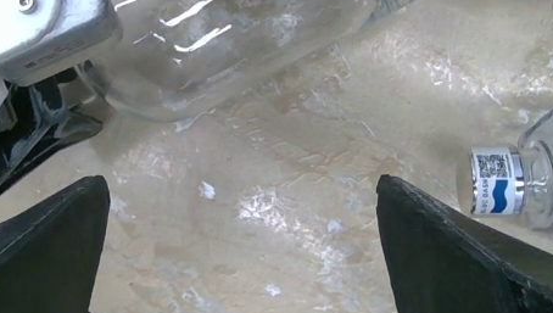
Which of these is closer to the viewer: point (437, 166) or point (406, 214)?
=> Point (406, 214).
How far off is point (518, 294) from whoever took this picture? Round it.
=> 7 cm.
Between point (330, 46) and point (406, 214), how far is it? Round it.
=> 20 cm.
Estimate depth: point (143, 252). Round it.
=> 33 cm.
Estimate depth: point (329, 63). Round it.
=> 30 cm.
